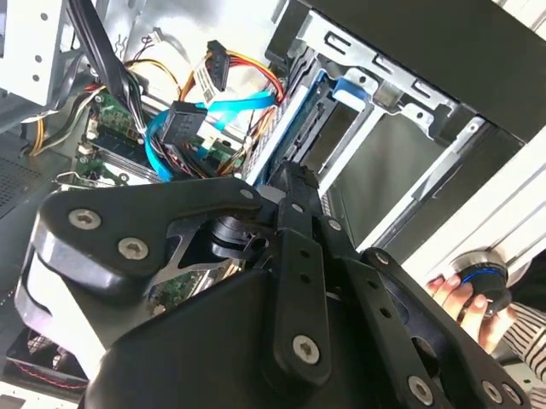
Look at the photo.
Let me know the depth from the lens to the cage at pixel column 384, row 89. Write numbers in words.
Seventeen centimetres

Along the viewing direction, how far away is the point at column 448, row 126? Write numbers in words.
Sixteen centimetres

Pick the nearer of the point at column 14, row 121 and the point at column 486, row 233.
The point at column 14, row 121

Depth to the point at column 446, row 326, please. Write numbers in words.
Ten centimetres

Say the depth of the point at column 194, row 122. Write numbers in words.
Fifteen centimetres

